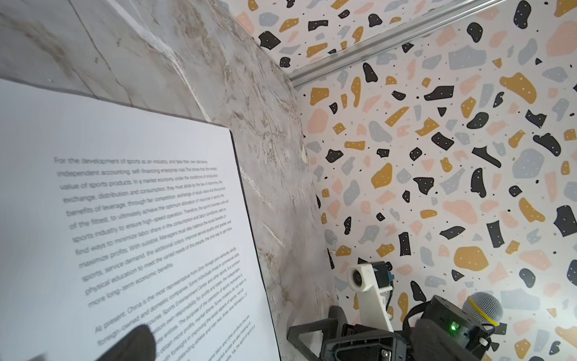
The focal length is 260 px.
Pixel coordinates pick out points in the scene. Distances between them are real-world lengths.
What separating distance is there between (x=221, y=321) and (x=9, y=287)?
0.484 feet

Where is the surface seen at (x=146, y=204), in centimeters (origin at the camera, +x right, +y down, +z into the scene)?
(-9.7, 1.6, 17.5)

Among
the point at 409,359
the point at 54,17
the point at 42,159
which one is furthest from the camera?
the point at 409,359

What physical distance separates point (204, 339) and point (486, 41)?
719 millimetres

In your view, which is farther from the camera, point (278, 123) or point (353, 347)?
point (278, 123)

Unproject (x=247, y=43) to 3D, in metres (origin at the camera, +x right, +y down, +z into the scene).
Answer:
(-0.065, -0.200, 0.417)

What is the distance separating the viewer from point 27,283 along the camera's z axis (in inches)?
4.30

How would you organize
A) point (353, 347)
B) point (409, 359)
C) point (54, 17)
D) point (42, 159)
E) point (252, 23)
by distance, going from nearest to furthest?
point (42, 159), point (54, 17), point (353, 347), point (409, 359), point (252, 23)

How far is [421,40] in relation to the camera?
601 millimetres

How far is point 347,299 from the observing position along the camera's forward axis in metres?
0.661

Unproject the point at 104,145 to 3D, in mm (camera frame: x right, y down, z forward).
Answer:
(-112, -19, 157)

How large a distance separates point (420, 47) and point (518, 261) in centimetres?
48.7

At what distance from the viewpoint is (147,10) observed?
224 mm

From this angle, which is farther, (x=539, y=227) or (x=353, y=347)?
(x=539, y=227)

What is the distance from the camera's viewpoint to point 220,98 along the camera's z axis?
0.997 ft

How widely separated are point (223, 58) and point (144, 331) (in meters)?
0.315

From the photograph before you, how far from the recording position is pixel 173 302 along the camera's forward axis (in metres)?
0.177

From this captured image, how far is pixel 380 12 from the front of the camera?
1.743ft

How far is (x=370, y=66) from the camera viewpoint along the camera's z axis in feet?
2.090

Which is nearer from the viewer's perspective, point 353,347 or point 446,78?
point 353,347

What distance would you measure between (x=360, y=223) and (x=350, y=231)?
0.104 feet

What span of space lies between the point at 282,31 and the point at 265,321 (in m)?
0.465

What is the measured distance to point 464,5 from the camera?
1.822ft
